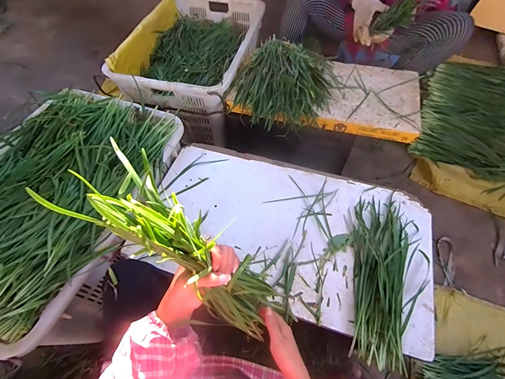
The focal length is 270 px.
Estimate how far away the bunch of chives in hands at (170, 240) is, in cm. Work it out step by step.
Opposite edges: (68, 169), (284, 308)
Real size ≈ 33.5 cm
Size in pixels = sqrt((284 - 68)^2 + (308 - 169)^2) = 257 px
Distance from the camera = focal length * real size / size in pixels = 270 * 33.5 / 257 = 35.2 cm
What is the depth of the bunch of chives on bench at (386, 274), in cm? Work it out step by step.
Opposite edges: (389, 197), (393, 371)
Real size ≈ 39.2 cm
Size in pixels = sqrt((393 - 389)^2 + (371 - 197)^2) = 174 px
Distance from the camera = focal length * real size / size in pixels = 270 * 39.2 / 174 = 60.8 cm
